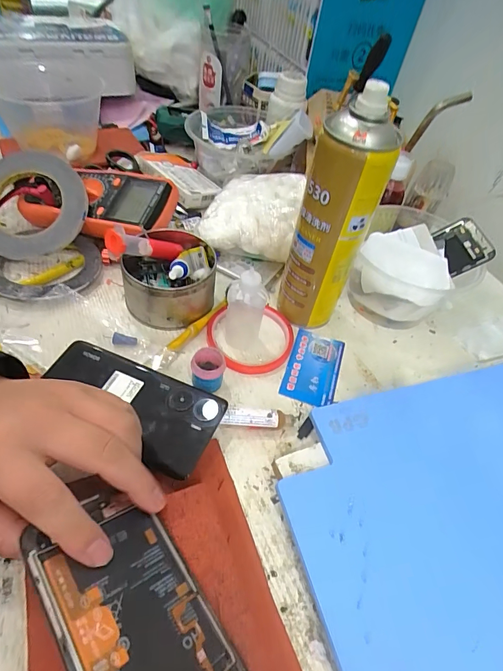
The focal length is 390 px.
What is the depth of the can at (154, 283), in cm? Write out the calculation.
Edges: (168, 229), (168, 330)
Actual span ≈ 10.6 cm
Span in the image = 330 − 229 = 101 px
Distance from the camera = focal length × actual span / span in the image = 390 × 10.6 / 101 = 40.9 cm
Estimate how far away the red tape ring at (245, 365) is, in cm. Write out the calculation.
Edges: (206, 340), (293, 340)
Actual span ≈ 9.0 cm
Span in the image = 293 − 206 = 87 px
Distance from the camera = focal length × actual span / span in the image = 390 × 9.0 / 87 = 40.3 cm
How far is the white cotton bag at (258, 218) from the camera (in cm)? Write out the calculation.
Edges: (200, 219), (297, 219)
Actual span ≈ 12.1 cm
Span in the image = 297 − 200 = 97 px
Distance from the camera = focal length × actual span / span in the image = 390 × 12.1 / 97 = 48.6 cm
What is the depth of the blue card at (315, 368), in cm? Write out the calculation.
Edges: (324, 337), (303, 403)
Actual span ≈ 7.0 cm
Span in the image = √((324 − 303)² + (403 − 337)²) = 69 px
Distance from the camera = focal length × actual span / span in the image = 390 × 7.0 / 69 = 39.6 cm
